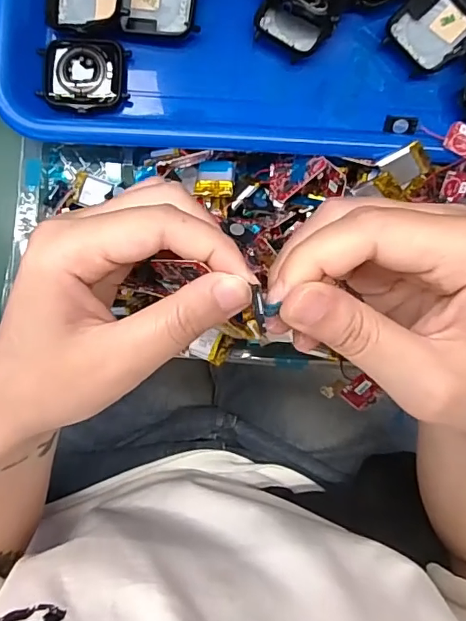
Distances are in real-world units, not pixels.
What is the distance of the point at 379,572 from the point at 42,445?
0.605 feet

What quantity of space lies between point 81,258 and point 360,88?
186 millimetres

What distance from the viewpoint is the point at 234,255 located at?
6.66 inches

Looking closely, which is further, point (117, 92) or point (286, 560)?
point (286, 560)

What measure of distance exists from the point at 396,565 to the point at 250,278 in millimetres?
200

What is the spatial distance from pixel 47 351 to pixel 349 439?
1.083ft

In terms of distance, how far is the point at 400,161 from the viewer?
241 millimetres

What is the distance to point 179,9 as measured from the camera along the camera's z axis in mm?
242

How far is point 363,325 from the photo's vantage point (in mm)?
168

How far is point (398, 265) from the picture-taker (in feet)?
0.53

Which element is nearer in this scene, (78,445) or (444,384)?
(444,384)

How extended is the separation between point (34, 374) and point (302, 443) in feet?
0.99

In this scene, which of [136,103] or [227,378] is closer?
[136,103]

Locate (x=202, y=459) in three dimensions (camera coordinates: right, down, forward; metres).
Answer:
(-0.026, 0.111, 0.394)

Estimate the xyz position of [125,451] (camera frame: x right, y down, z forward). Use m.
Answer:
(-0.089, 0.113, 0.411)

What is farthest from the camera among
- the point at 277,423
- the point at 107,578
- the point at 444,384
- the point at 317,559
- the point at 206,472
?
the point at 277,423

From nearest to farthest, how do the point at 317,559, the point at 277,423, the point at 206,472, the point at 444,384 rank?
the point at 444,384 → the point at 317,559 → the point at 206,472 → the point at 277,423

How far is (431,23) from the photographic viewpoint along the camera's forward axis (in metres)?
0.26

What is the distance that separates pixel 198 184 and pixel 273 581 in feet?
0.66

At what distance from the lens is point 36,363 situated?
168 mm

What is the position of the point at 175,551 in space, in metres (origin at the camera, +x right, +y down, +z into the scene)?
(-0.032, 0.124, 0.272)

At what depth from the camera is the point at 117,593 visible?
0.23 m

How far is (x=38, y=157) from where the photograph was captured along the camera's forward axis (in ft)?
0.82
